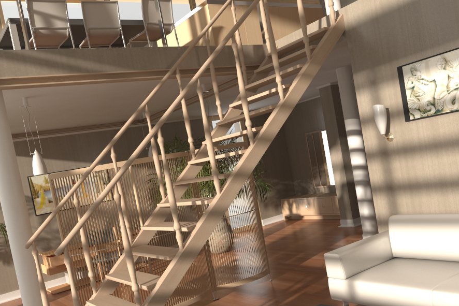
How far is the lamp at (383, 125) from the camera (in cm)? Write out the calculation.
Edge pixels: (378, 104), (387, 140)
Physical size ~ 34.4 cm
Size in the image = sqrt((387 - 378)**2 + (140 - 104)**2) = 37 px
Focal length ~ 460 px
Depth = focal length * physical size / size in the image = 460 * 34.4 / 37 = 427.7 cm
